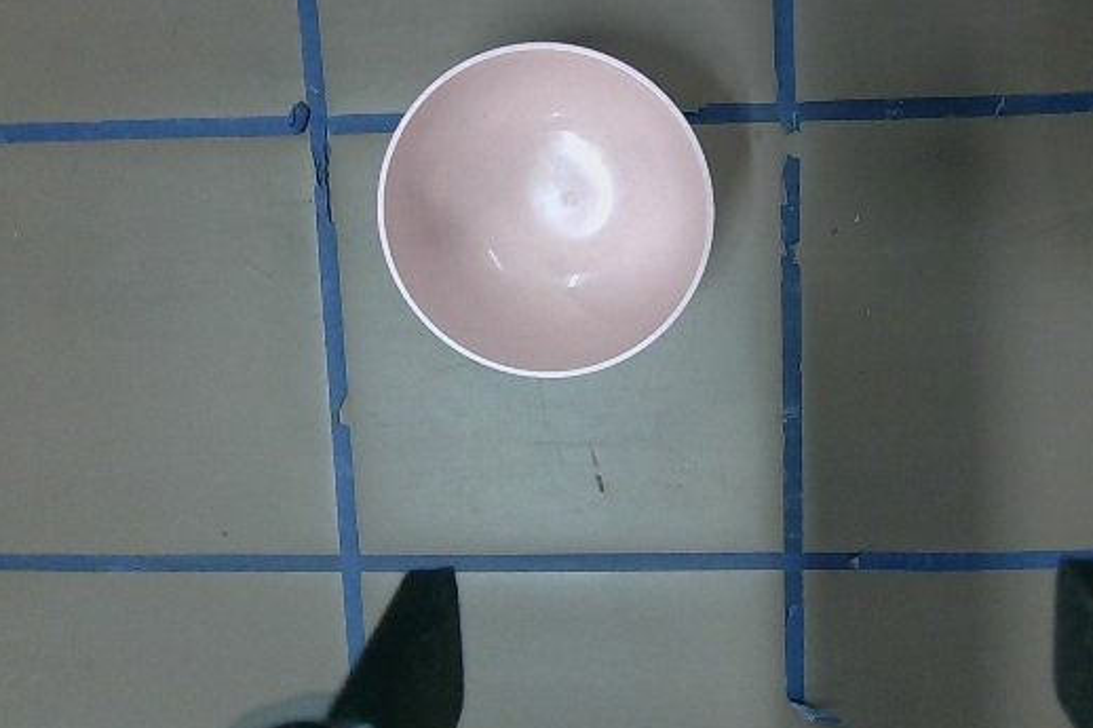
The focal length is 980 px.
Tell me how wide the pink bowl is. Answer: 0.146 m
What's the depth of the pink bowl in this frame? Answer: 0.489 m
